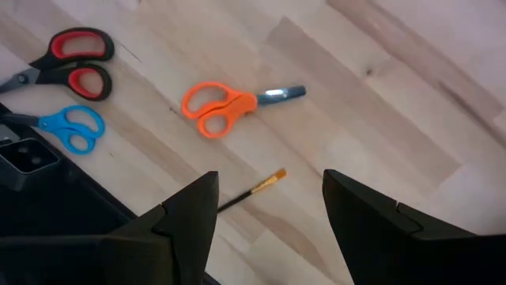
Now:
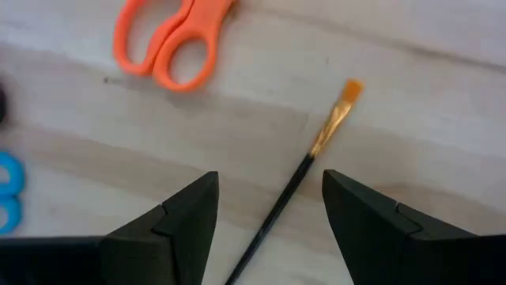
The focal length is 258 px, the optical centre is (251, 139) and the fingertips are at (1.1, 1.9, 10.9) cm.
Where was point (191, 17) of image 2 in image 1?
[227, 109]
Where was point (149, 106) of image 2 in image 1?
[188, 133]
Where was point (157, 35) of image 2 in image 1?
[207, 106]
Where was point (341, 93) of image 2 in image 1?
[276, 172]
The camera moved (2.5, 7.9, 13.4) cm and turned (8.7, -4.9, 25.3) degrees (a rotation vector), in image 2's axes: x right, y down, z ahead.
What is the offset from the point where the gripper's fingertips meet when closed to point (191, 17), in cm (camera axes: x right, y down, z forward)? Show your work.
Match in image 1: (227, 109)
Lens distortion: small
With the camera's turn undone = (227, 109) rotated by (-8.7, 4.9, -25.3) degrees = (247, 155)
Shift in y = 155 − 17 = 138 px
Pixels from centre = 155 − 139 = 16 px
Depth = (focal length × move down − pixels from centre × move ahead) ÷ shift = (258 × 7.9 − 16 × 13.4) ÷ 138 = (2038.2 − 214.4) ÷ 138 = 1823.8 ÷ 138 = 13.2 cm
Right of the camera = (x − centre x) × depth ÷ focal length = (191 − 251) × 13.2 ÷ 258 = -3.1 cm
Down from the camera = (y − centre y) × depth ÷ focal length = (17 − 139) × 13.2 ÷ 258 = -6.2 cm
From the fingertips = (right, down, depth) − fingertips = (-3.1, -6.2, 13.2) − (1.1, 1.9, 10.9) = (-4.2, -8.1, 2.3) cm
Would closing now pinch that exact spot? no
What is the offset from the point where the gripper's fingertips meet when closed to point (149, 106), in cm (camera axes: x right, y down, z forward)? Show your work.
Match in image 1: (188, 133)
Lens distortion: small
With the camera's turn undone = (188, 133) rotated by (-8.7, 4.9, -25.3) degrees = (222, 194)
Shift in y = 194 − 106 = 88 px
Pixels from centre = 194 − 139 = 55 px
Depth = (focal length × move down − pixels from centre × move ahead) ÷ shift = (258 × 7.9 − 55 × 13.4) ÷ 88 = (2038.2 − 737) ÷ 88 = 1301.2 ÷ 88 = 14.8 cm
Right of the camera = (x − centre x) × depth ÷ focal length = (149 − 251) × 14.8 ÷ 258 = -5.9 cm
Down from the camera = (y − centre y) × depth ÷ focal length = (106 − 139) × 14.8 ÷ 258 = -1.9 cm
From the fingertips = (right, down, depth) − fingertips = (-5.9, -1.9, 14.8) − (1.1, 1.9, 10.9) = (-7.0, -3.8, 3.9) cm
Would closing now pinch that exact spot? no
